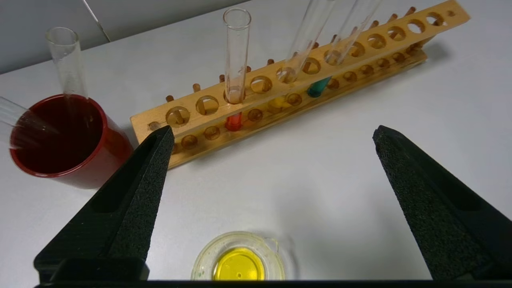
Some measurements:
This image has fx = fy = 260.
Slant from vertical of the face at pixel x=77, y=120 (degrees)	13
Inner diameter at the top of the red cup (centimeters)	7
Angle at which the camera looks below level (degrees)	69
